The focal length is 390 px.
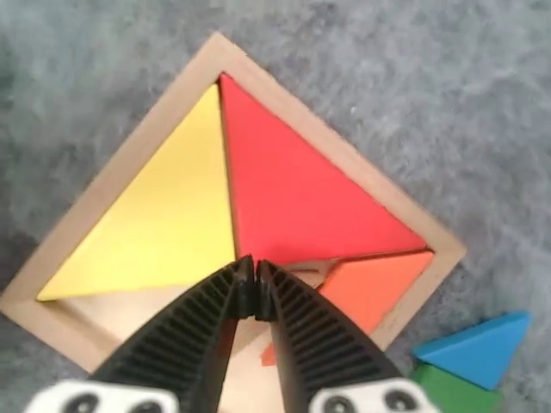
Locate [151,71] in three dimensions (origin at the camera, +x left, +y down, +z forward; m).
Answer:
(0.043, -0.047, 0.141)

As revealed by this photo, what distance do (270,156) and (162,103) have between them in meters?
0.041

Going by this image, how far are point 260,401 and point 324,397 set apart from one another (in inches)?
3.49

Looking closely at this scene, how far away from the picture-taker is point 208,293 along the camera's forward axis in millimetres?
108

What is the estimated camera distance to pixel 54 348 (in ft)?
0.456

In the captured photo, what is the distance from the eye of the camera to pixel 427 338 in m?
0.160

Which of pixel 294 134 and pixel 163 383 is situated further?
pixel 294 134

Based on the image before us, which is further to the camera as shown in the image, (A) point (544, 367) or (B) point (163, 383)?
(A) point (544, 367)

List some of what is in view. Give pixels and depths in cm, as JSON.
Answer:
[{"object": "blue triangle", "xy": [474, 343], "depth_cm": 15.4}, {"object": "yellow triangle", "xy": [163, 214], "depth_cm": 13.6}, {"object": "square wooden tray", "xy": [126, 156], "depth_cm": 13.4}, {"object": "red triangle", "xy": [294, 188], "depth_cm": 13.8}]

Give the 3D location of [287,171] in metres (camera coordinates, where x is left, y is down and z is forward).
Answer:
(-0.006, -0.011, 0.138)

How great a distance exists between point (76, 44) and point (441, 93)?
13.5 centimetres

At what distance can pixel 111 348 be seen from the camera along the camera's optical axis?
0.142 metres

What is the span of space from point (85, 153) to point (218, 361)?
0.091 meters

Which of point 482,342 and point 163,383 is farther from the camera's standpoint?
point 482,342

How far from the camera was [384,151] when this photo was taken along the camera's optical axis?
0.151 metres

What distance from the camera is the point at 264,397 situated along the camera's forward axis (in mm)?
153

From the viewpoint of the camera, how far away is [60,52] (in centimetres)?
13.8

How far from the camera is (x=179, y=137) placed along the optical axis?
0.440ft
